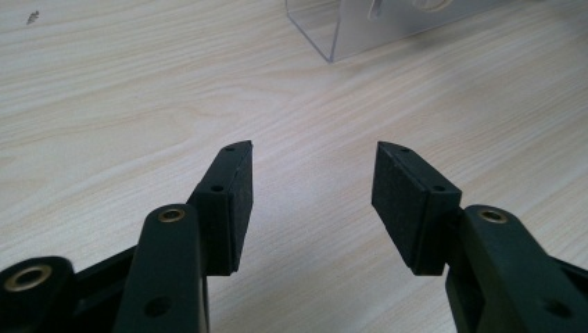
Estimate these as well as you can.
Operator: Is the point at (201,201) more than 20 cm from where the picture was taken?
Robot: no
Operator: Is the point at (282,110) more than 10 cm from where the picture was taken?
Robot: yes
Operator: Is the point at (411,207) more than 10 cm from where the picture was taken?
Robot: no
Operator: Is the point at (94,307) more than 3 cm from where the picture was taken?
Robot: yes
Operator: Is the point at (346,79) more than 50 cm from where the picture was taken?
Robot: no
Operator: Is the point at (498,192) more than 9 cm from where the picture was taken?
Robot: yes
